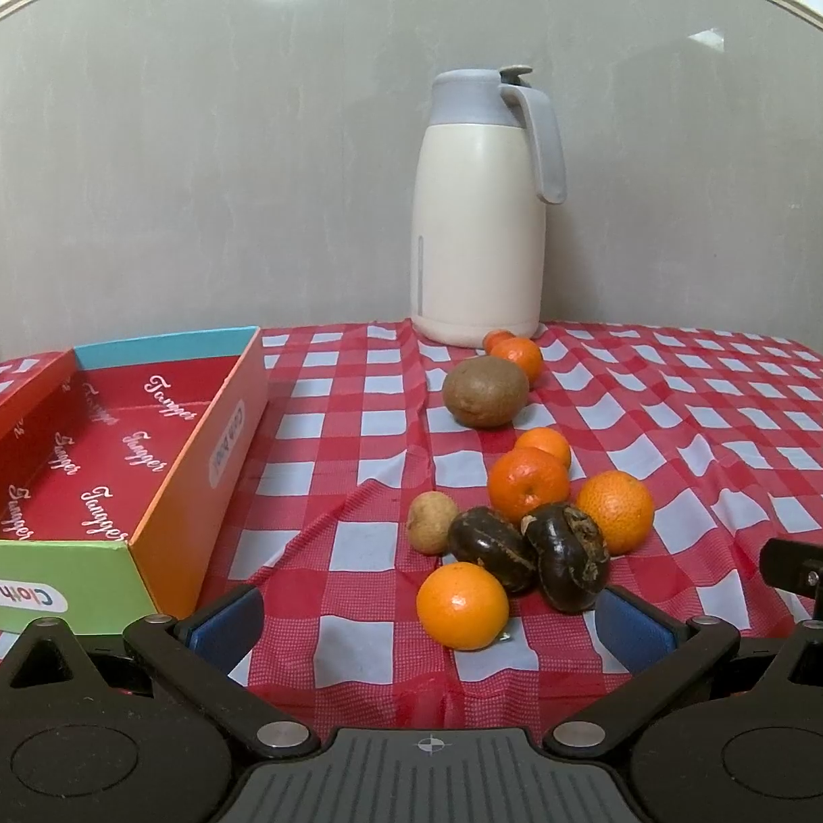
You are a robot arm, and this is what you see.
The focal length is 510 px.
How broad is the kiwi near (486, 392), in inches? About 2.2 inches.
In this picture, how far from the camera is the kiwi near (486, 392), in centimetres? Around 31.4 centimetres.
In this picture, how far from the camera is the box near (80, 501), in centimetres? About 25.1 centimetres.
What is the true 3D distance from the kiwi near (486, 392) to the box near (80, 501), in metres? They're about 0.261 metres apart.
